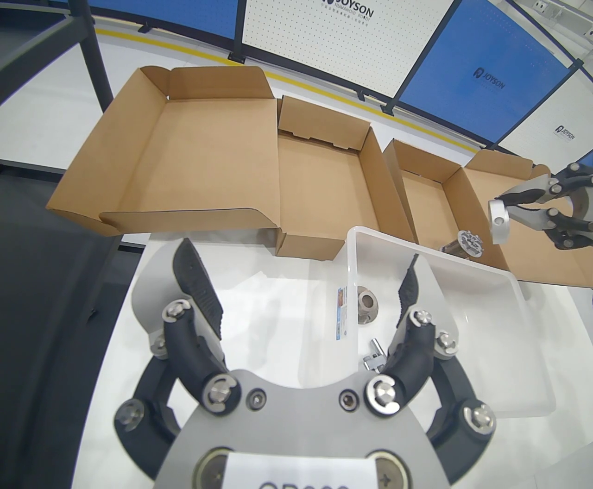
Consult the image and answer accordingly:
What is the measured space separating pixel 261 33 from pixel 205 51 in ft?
1.64

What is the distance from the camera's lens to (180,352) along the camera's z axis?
71 millimetres

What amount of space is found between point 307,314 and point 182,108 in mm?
436

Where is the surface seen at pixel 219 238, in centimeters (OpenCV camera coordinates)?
(-11.0, -1.3, 33.1)

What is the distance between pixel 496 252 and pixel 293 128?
18.66 inches

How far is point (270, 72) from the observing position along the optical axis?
5.806 feet

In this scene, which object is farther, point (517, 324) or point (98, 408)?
point (517, 324)

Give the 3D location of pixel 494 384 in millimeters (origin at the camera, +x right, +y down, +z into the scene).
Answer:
(324, 222, 329)

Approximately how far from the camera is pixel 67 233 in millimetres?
460

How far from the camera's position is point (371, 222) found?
422mm

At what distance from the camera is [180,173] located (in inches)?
12.74

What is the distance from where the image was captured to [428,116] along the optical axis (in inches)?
84.63

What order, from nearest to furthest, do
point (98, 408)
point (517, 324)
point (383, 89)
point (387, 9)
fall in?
point (98, 408), point (517, 324), point (387, 9), point (383, 89)

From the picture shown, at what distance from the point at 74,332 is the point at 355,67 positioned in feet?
7.79

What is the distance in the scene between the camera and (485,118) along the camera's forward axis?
85.83 inches

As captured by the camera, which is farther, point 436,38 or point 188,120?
point 436,38

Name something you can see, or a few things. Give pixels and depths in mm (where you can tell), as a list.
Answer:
- small bracket (375, 353): 308 mm
- bin (431, 255)
- round flange (368, 304): 332 mm

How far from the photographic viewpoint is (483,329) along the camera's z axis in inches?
14.37
